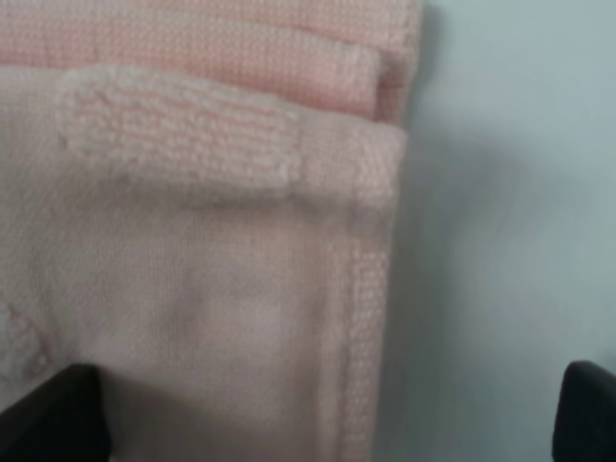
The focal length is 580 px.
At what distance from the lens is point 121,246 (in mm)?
97

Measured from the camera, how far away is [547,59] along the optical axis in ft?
0.384

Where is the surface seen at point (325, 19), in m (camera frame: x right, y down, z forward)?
(0.003, -0.035, 0.097)

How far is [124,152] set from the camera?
3.38 inches

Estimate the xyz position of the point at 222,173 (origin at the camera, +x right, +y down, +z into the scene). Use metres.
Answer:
(-0.013, -0.009, 0.085)

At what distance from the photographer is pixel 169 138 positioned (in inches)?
3.33

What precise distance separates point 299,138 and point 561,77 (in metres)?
0.064

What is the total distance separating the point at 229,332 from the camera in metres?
0.100

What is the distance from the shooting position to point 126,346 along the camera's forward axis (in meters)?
0.102

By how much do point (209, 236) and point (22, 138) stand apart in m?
0.031

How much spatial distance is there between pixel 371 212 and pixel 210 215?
0.026m

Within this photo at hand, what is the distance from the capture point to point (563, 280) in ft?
0.429

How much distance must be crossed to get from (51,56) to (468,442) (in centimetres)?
12.2

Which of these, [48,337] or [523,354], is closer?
[48,337]

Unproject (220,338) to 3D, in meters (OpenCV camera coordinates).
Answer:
(-0.015, 0.018, 0.100)

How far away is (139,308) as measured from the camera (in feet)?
0.326

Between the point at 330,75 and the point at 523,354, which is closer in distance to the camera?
the point at 330,75

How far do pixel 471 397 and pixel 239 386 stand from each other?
65 mm

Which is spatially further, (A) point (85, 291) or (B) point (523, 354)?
(B) point (523, 354)

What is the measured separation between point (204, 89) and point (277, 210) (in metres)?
0.021

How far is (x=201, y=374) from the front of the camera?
0.334 ft
